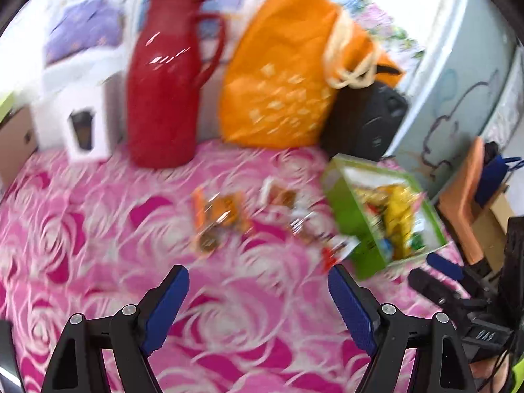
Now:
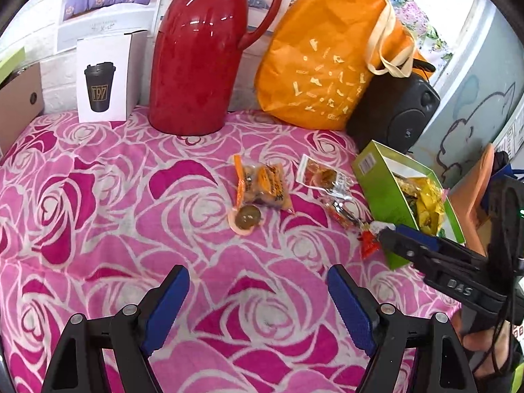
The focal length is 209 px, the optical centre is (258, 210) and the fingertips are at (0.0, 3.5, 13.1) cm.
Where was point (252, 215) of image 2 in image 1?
[212, 240]
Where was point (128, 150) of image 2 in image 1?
[111, 188]
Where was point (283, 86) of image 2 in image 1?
[243, 115]
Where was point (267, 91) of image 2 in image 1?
[228, 121]
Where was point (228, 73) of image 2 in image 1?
[190, 108]
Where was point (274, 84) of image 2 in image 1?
[234, 114]
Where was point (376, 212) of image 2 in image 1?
[343, 225]
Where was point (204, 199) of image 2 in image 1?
[172, 228]
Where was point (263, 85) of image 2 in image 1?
[225, 115]
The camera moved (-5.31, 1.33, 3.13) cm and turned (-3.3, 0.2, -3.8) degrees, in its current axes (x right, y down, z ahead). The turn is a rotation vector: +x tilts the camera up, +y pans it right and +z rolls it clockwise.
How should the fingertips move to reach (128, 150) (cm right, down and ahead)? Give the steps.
In image 1: (111, 188)
Lens distortion: too large to triangulate
Depth by eye ≈ 22.0 cm
Right of the camera ≈ -16.5 cm
Down from the camera ≈ -7.6 cm
Offset = (right, down, depth) - fingertips = (-16.5, -7.6, 22.0) - (0.0, 3.5, 13.1) = (-16.5, -11.1, 8.9) cm
Would closing now pinch that exact spot? no
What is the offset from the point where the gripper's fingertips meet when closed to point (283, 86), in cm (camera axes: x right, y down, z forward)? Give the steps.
In image 1: (243, 115)
Lens distortion: too large to triangulate
Depth by eye ≈ 27.3 cm
Right of the camera ≈ 3.8 cm
Down from the camera ≈ -18.7 cm
Offset = (right, down, depth) - fingertips = (3.8, -18.7, 27.3) - (0.0, 3.5, 13.1) = (3.8, -22.2, 14.2) cm
Would closing now pinch that exact spot? no
